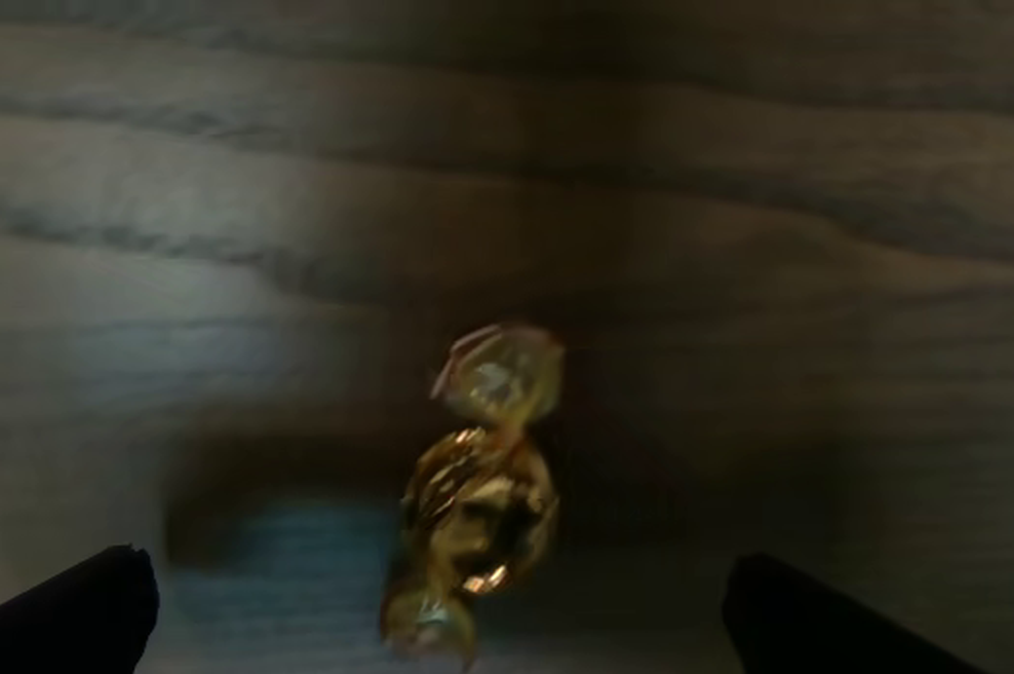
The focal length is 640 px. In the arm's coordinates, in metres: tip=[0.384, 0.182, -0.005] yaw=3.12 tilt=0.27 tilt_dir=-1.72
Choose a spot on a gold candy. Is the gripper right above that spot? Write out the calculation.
Gold candy: at (480, 487)
Going straight down, the gripper lands at: (448, 548)
Gap right in the image ≈ 0.005 m
Gap up in the image ≈ 0.010 m
Image right, in the arm's axes = (cos(yaw), sin(yaw)) = (cos(3.12), sin(3.12)) = (-1.000, 0.022)
Image up, in the arm's axes = (-sin(yaw), cos(yaw)) = (-0.022, -1.000)
Move = gap right * image right + gap up * image up = 0.005 * (-1.000, 0.022) + 0.010 * (-0.022, -1.000) = (-0.005, -0.010) m
New position = tip + move = (0.384, 0.182) + (-0.005, -0.010) = (0.379, 0.172) m
Length of the move = sqrt((-0.005)^2 + (-0.010)^2) = 0.011 m
Lined up (within 0.02 m)? 0.011 < 0.02, so yes
